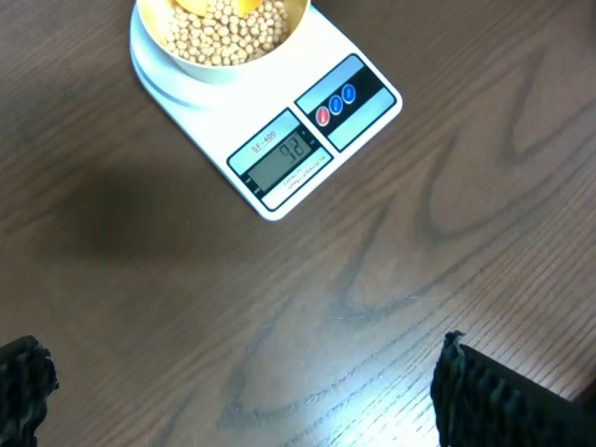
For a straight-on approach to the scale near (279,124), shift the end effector 1.1 inches right and 0.1 inches up.
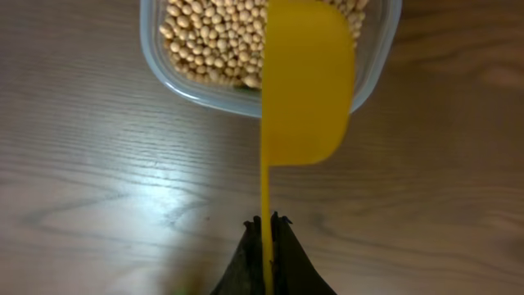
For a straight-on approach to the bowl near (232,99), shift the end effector 0.8 inches left and 0.9 inches up.
